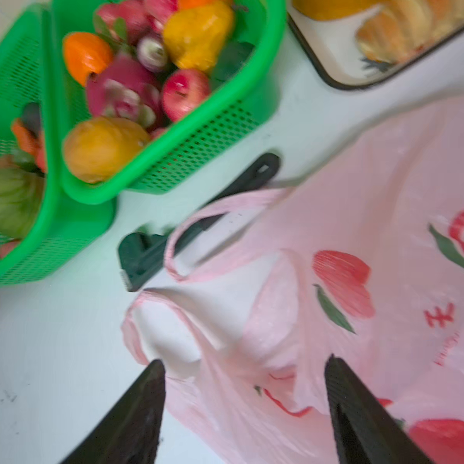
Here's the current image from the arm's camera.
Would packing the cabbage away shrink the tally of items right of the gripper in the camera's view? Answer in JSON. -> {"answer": "no"}
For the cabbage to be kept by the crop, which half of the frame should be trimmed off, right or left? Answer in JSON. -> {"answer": "right"}
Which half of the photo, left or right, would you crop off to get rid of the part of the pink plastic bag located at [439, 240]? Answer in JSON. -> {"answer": "right"}
